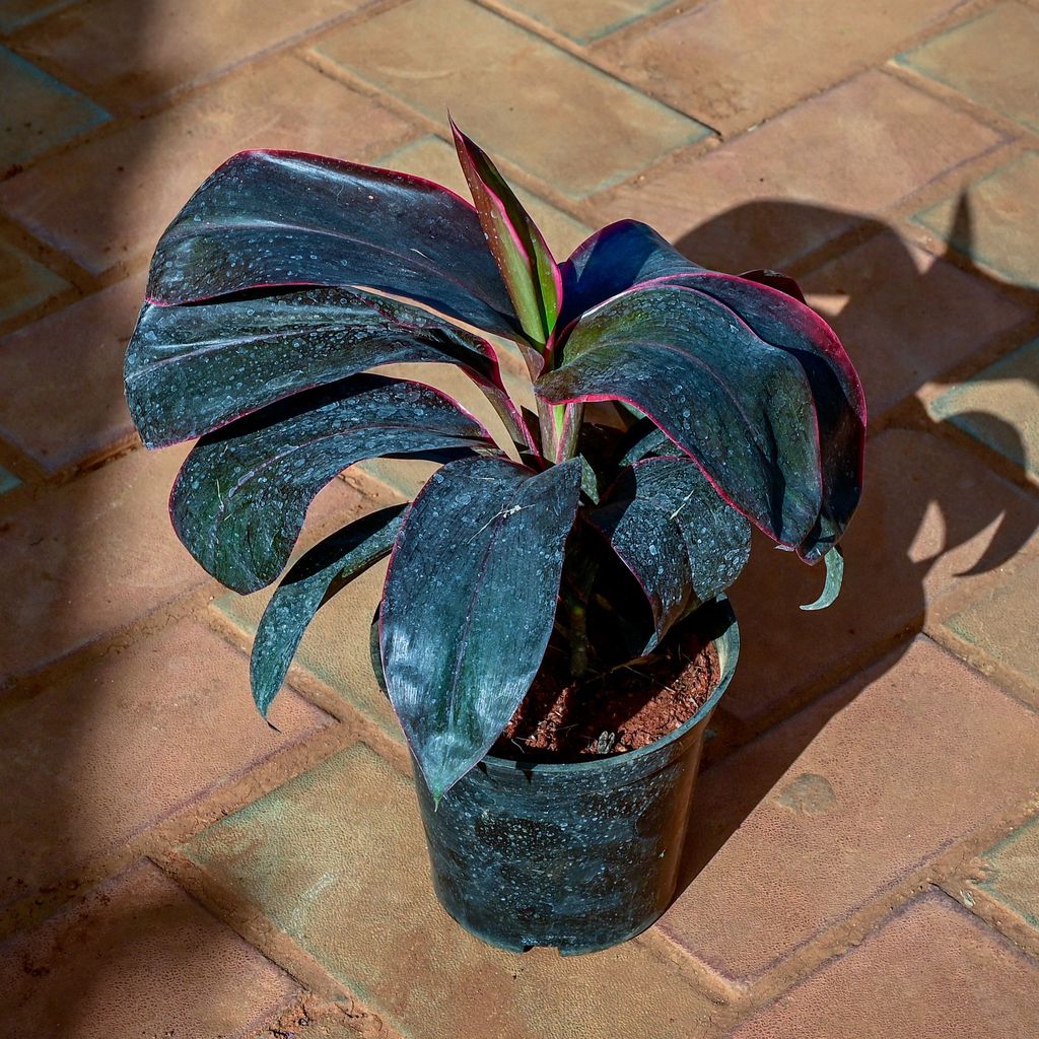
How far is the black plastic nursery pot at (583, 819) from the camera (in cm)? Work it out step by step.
Edges: (420, 817), (741, 638)
Actual span: about 17.1 cm
Span in the image = sqrt((741 - 420)^2 + (817 - 638)^2) = 368 px
Focal length: about 2910 px
Depth = focal length * actual span / span in the image = 2910 * 17.1 / 368 = 135.2 cm
